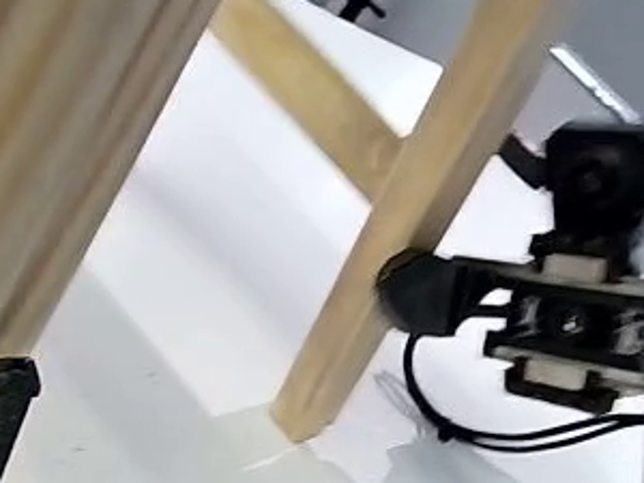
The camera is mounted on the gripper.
> Compare pixel 179,423 with pixel 41,252: which one is closer to the camera?
Should be pixel 41,252.
> Tell me the distance from the viewpoint to pixel 65,436.
Maybe 20.2 cm.
> Is pixel 247,297 more in the foreground than pixel 316,325? True or false?
false
